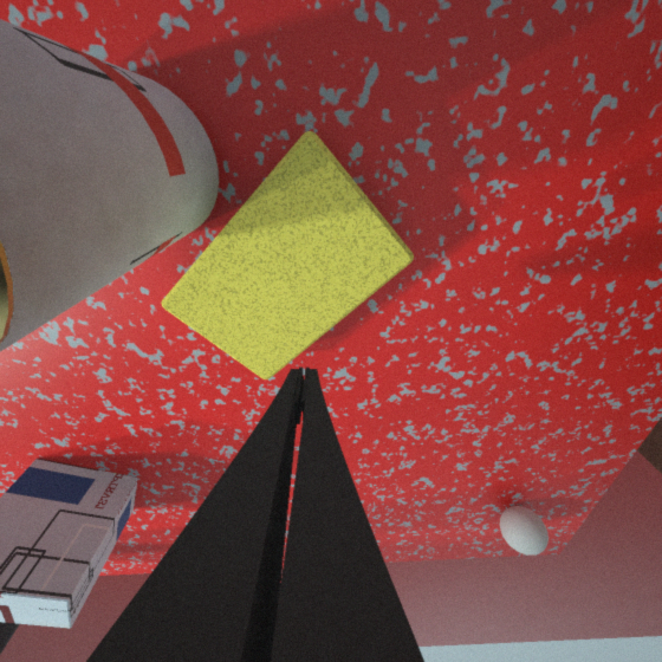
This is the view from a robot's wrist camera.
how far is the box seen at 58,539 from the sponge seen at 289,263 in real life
10.4 inches
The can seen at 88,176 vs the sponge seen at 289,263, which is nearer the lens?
the can
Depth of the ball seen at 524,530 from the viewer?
10.9 inches
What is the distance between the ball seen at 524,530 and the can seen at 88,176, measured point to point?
15.0 inches
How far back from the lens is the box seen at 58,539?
8.5 inches
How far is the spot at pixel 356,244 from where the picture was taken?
5.4 inches
